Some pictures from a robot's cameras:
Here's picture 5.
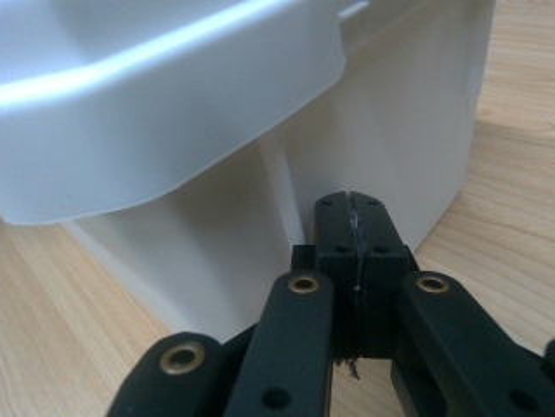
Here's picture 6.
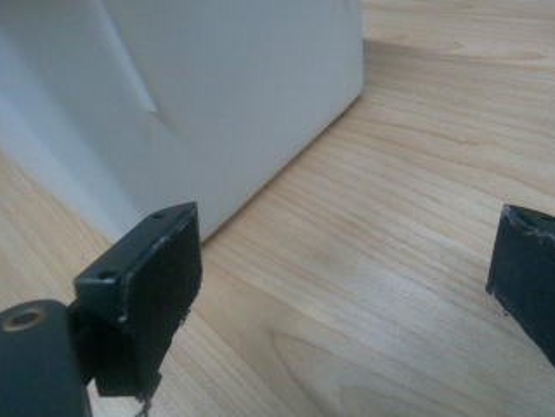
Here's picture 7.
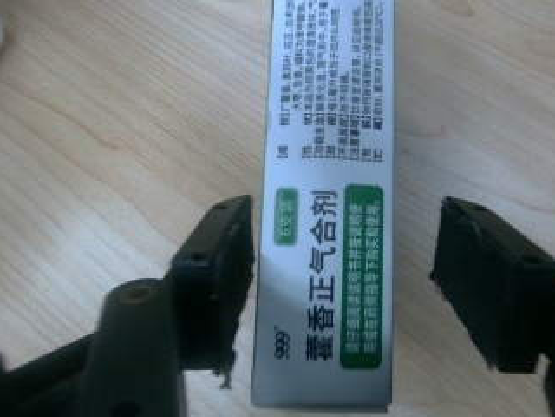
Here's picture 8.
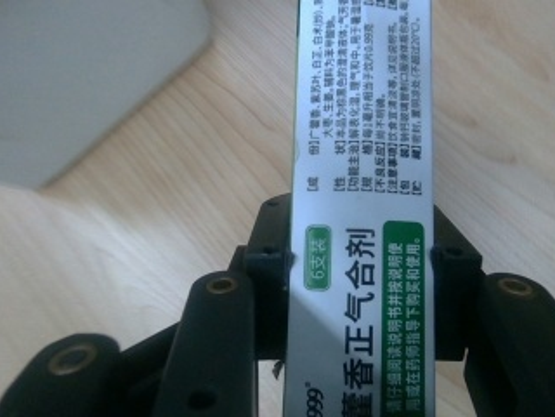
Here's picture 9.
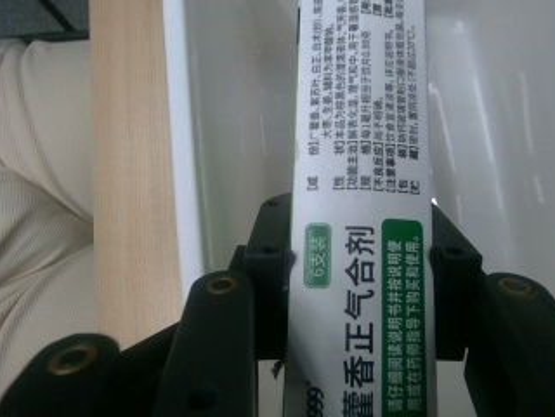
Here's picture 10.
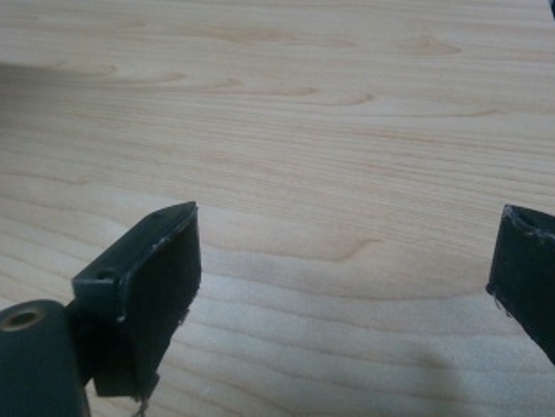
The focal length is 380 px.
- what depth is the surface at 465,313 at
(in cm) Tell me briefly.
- Depth: 12.1 centimetres.
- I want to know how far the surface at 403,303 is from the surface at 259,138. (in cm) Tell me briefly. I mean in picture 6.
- It comes to 8.8 centimetres.
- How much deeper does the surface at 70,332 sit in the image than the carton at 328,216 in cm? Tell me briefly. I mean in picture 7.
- Approximately 7.6 centimetres.
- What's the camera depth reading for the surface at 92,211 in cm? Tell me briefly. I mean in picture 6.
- The camera is 12.7 centimetres from the surface at 92,211.
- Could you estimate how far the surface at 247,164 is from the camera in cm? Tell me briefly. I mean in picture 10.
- 18.1 centimetres from the camera.
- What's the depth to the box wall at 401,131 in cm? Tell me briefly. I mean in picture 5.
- That's 12.3 centimetres.
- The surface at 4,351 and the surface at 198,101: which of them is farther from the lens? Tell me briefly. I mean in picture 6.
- The surface at 198,101 is further.
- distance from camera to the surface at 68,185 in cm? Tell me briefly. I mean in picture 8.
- It's about 24.4 centimetres away.
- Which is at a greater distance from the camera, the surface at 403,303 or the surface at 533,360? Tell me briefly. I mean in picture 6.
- the surface at 403,303
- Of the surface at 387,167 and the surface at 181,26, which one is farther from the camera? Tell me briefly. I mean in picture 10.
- My answer is the surface at 181,26.
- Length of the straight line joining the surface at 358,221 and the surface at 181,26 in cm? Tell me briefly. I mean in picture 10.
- approx 22.1 centimetres
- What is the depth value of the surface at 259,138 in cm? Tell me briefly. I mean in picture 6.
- I'd say 16.1 centimetres.
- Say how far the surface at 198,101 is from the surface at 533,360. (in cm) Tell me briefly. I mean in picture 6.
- About 13.4 centimetres, straight-line.
